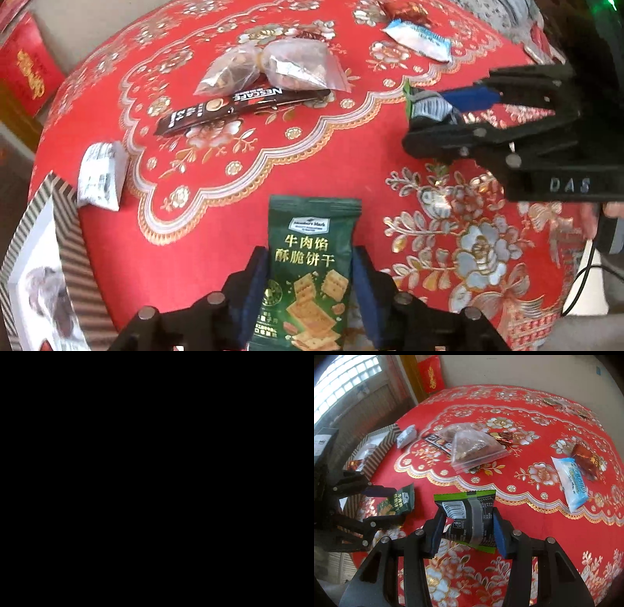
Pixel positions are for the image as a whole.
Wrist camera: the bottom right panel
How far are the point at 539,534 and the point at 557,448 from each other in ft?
0.525

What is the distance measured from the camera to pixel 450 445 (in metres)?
0.201

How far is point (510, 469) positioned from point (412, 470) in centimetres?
16.8

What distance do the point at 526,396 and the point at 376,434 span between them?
566 mm

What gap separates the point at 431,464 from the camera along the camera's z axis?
0.199 meters

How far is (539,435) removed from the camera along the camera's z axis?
0.644 ft

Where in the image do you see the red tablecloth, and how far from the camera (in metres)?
(527,529), 0.118 metres

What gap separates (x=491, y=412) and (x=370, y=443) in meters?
0.461

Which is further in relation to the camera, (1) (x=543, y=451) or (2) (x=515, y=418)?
(2) (x=515, y=418)

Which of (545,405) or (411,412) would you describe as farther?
(411,412)

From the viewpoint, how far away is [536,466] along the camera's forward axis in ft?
0.523

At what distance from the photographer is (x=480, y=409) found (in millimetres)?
285

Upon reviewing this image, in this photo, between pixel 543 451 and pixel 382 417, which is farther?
pixel 382 417

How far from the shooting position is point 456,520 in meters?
0.096

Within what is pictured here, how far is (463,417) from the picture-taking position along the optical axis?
0.270 m

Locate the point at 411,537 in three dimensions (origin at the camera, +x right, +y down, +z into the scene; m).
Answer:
(-0.038, 0.038, 0.068)

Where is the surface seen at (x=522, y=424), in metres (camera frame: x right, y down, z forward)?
(0.121, -0.127, 0.221)

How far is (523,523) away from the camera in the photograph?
123mm
